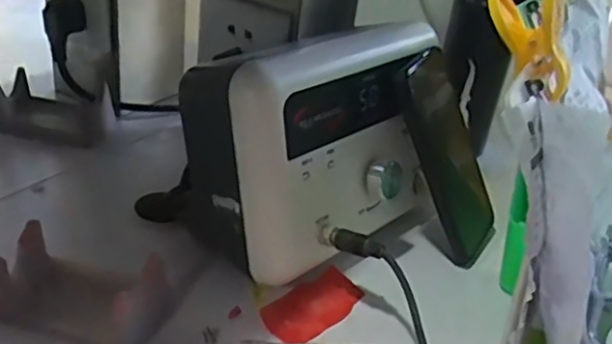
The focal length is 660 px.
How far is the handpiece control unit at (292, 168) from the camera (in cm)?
49.4
